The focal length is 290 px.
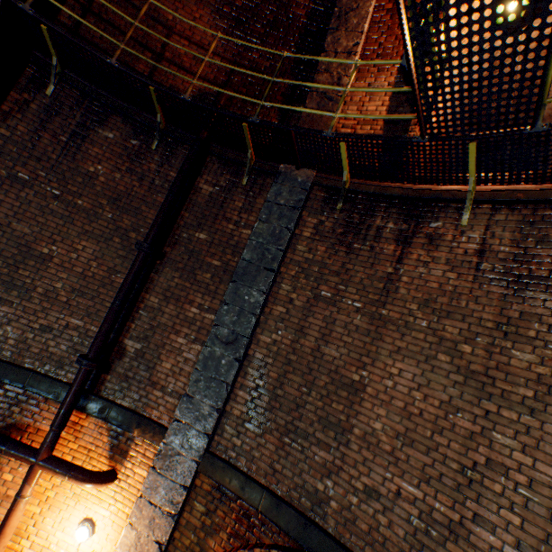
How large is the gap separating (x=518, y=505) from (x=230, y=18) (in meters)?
8.52

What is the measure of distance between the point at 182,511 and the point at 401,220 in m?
5.48

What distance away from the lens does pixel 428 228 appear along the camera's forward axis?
169 inches

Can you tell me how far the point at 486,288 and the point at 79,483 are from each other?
622 centimetres

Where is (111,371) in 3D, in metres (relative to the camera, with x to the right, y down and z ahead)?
(-2.77, 1.61, 4.85)

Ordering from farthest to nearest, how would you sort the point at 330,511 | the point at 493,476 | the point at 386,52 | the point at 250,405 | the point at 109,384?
the point at 386,52
the point at 109,384
the point at 250,405
the point at 330,511
the point at 493,476

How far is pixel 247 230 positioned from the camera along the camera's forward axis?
17.3 feet

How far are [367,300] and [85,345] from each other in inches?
186

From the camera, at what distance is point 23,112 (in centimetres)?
494

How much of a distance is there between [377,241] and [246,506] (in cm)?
432

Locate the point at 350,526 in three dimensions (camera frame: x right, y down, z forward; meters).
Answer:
(0.90, 3.02, 3.47)

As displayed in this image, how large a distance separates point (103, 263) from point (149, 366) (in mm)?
1990

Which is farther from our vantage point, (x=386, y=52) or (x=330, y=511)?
(x=386, y=52)

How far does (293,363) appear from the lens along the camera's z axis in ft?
14.5

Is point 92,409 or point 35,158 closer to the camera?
point 92,409

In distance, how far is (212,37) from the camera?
572 centimetres

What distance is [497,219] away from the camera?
3843mm

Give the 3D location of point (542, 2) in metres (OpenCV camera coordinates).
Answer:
(1.93, -1.98, 2.09)

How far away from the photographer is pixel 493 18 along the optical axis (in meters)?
2.27

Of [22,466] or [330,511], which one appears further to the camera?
[22,466]

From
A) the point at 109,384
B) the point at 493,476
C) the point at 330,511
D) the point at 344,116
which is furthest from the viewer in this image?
the point at 109,384

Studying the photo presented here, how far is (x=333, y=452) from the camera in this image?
3.84 m

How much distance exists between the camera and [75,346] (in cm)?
487
